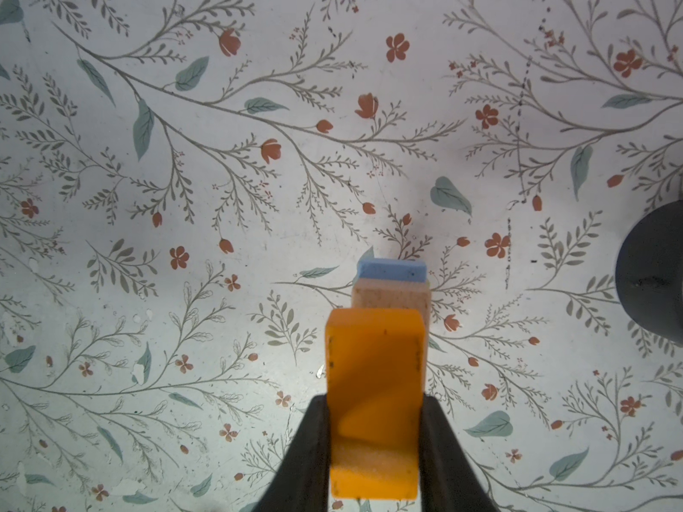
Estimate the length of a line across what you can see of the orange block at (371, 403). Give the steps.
Physical size ≈ 2.8 cm
Edge pixels: (328, 403), (421, 403)
Size in the image = 421 - 328 = 93 px
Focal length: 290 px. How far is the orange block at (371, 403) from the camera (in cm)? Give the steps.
Depth = focal length * physical size / size in the image = 290 * 2.8 / 93 = 8.7 cm
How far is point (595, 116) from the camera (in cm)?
18.7
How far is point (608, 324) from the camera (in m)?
0.199
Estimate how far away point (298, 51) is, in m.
0.198
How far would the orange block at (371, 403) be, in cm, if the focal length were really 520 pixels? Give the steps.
Depth = focal length * physical size / size in the image = 520 * 2.8 / 93 = 15.7 cm
